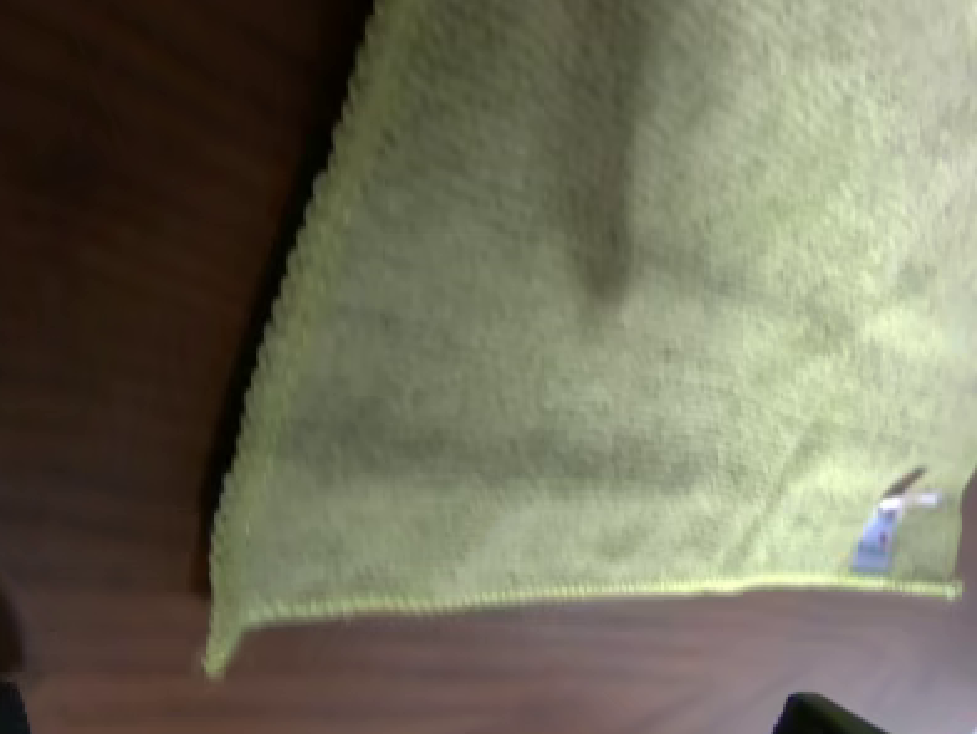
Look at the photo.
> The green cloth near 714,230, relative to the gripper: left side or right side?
right
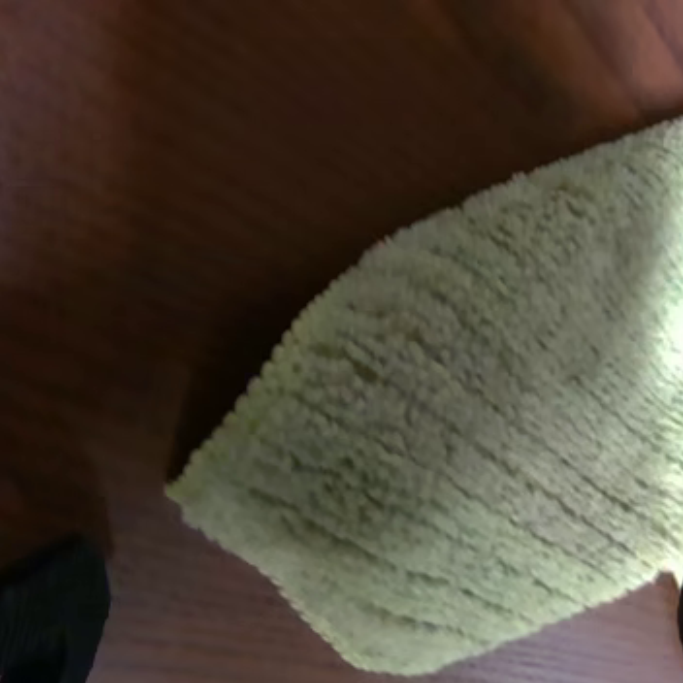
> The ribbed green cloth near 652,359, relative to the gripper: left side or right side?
right
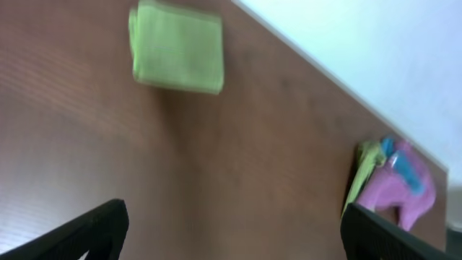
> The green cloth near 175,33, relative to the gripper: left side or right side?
left
